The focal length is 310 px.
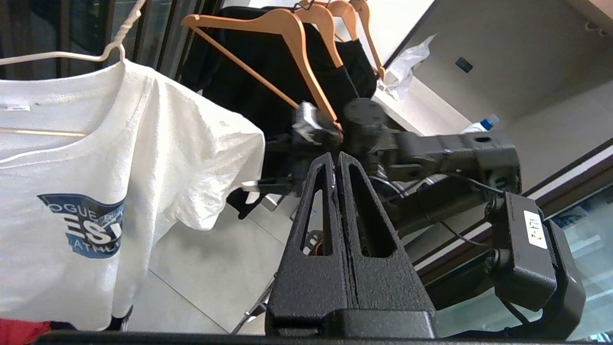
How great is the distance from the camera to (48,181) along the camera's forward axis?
0.39 meters

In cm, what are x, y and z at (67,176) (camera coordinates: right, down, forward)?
(-30.3, 0.0, 39.2)

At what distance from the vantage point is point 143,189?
452 mm

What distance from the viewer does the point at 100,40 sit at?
879 millimetres

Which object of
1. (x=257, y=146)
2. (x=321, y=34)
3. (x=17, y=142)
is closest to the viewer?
(x=17, y=142)

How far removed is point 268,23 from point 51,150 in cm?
53.7

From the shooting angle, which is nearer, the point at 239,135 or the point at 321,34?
the point at 239,135

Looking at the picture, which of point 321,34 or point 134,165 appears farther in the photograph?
point 321,34

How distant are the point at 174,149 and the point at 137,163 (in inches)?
2.04

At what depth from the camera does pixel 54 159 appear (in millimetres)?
372

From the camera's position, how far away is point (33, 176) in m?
0.38

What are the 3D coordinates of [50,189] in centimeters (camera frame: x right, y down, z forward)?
(-32.9, 1.6, 39.7)

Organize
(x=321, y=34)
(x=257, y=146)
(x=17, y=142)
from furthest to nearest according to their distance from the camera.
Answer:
1. (x=321, y=34)
2. (x=257, y=146)
3. (x=17, y=142)

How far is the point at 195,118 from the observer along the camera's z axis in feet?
1.38

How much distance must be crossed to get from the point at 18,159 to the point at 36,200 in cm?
7.3

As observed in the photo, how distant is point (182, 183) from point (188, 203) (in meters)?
0.04

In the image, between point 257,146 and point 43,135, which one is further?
point 257,146

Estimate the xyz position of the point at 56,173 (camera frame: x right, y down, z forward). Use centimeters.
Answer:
(-31.2, -0.4, 38.5)

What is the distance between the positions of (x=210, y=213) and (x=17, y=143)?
10.56 inches

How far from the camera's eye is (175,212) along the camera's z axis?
1.730ft

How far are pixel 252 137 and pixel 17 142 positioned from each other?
0.28m

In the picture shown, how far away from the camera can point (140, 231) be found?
494mm

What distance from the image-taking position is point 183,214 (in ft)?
1.73
